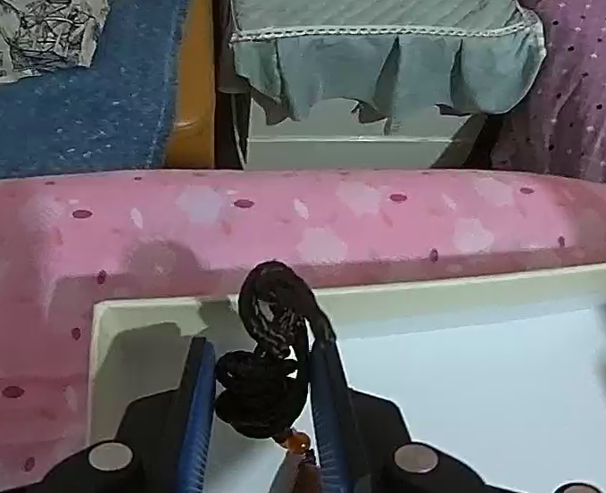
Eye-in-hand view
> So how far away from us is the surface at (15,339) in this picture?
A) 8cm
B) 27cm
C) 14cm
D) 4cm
C
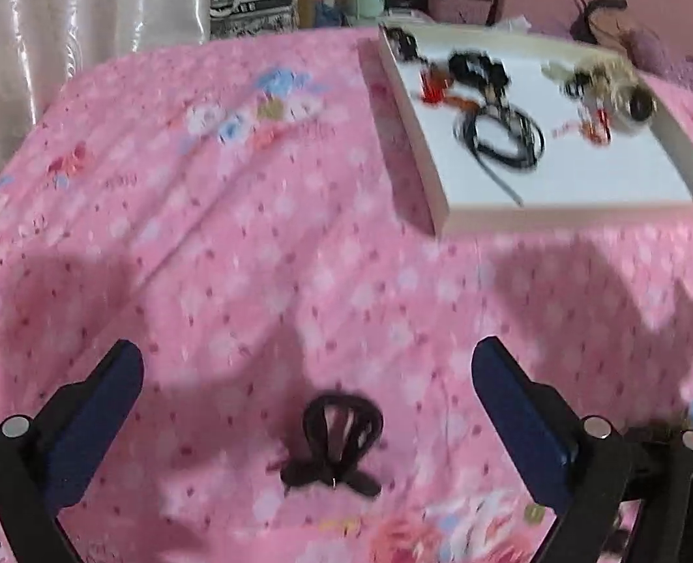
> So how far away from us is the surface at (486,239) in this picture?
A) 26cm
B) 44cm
A
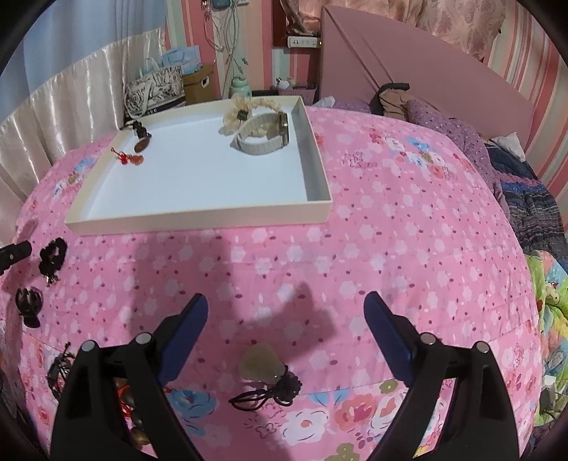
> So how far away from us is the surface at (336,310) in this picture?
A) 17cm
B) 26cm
A
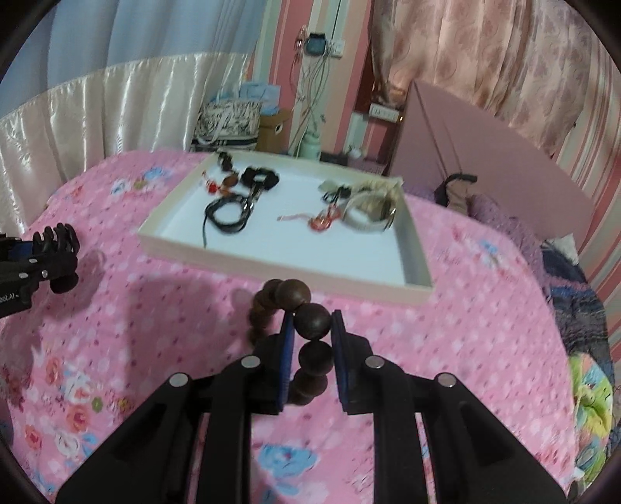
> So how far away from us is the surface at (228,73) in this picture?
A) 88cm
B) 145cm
A
